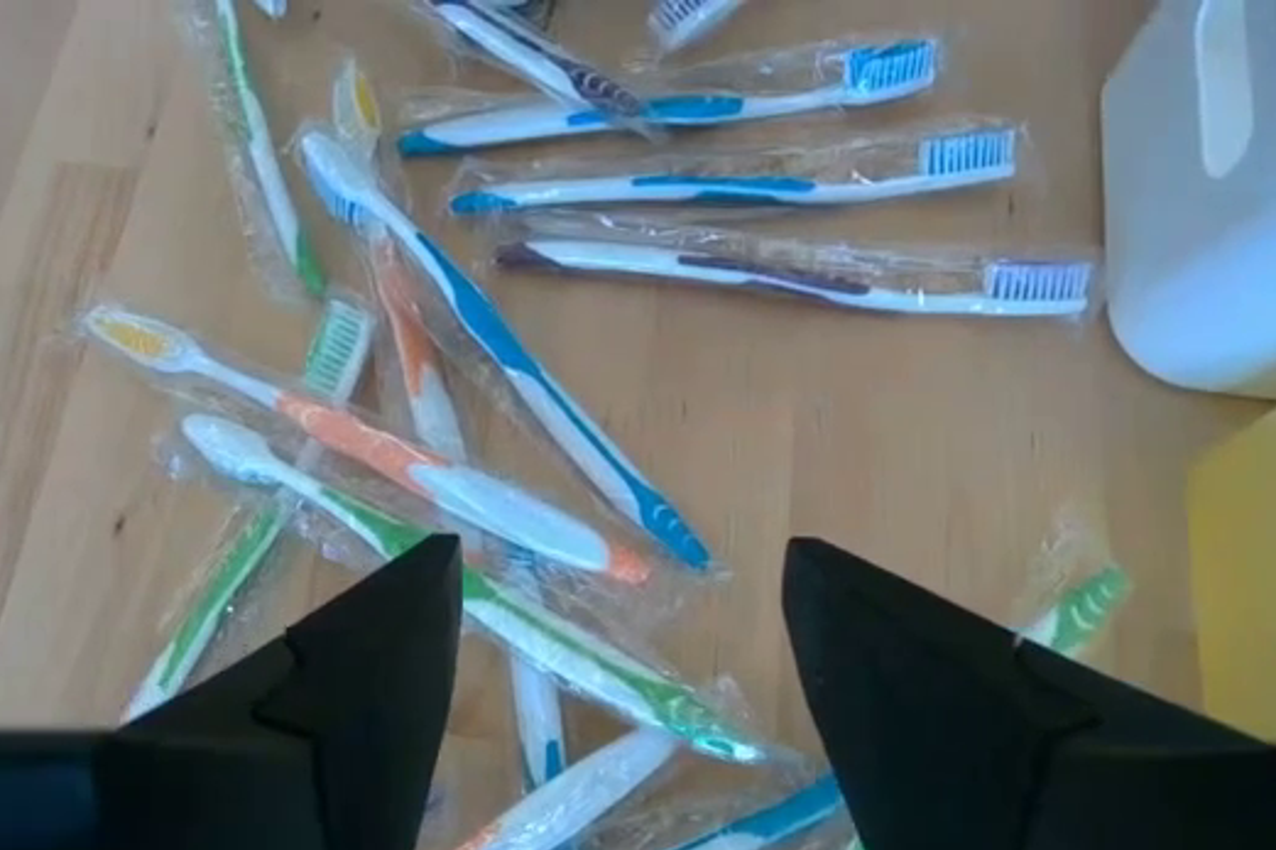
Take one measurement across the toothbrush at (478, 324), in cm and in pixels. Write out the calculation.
Actual size: about 18.5 cm
Edges: (302, 140), (706, 563)
Size in the image = sqrt((706 - 302)^2 + (563 - 140)^2) = 585 px
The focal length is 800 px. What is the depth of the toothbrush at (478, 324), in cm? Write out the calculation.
Depth = focal length * actual size / size in the image = 800 * 18.5 / 585 = 25.3 cm
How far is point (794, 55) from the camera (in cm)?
27.8
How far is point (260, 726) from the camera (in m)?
0.06
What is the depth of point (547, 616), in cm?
21.9
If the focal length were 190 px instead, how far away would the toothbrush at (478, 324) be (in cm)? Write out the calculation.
Depth = focal length * actual size / size in the image = 190 * 18.5 / 585 = 6.0 cm
